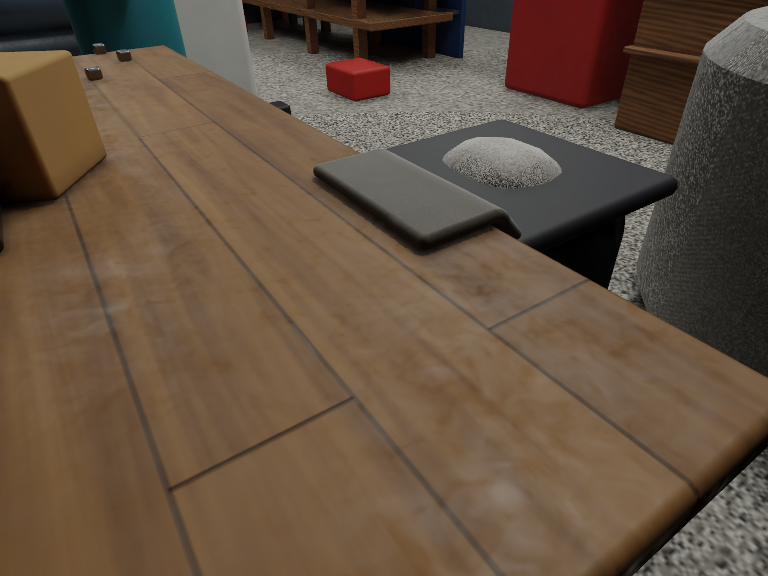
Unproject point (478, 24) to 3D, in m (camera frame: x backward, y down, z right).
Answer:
(-6.592, -3.441, 1.234)

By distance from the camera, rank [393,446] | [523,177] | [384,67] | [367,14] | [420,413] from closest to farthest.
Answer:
[393,446] < [420,413] < [523,177] < [384,67] < [367,14]

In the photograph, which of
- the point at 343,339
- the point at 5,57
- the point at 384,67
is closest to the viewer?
the point at 343,339

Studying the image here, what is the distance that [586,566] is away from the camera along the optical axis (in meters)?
0.282

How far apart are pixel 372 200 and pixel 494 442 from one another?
14.30 inches

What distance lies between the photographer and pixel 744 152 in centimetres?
117.0

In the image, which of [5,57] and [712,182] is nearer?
[5,57]

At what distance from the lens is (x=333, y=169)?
2.341 feet

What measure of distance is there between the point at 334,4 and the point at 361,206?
5.689 meters

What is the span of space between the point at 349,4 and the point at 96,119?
17.058 ft

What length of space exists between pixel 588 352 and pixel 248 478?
11.23 inches

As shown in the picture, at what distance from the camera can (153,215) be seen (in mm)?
652

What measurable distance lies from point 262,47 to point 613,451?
6.415 meters

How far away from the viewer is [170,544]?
0.299 metres

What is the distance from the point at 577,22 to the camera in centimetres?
334.8

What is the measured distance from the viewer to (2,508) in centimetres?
32.0

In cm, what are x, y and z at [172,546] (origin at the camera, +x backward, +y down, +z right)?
(-29.7, 15.2, -12.5)

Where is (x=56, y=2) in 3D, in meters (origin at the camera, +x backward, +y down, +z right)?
(-3.974, -2.248, -2.578)

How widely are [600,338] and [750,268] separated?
3.404ft

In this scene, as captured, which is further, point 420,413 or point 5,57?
point 5,57

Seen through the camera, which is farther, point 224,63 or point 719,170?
point 224,63

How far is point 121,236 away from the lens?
0.608m

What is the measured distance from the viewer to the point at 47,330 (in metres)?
0.465
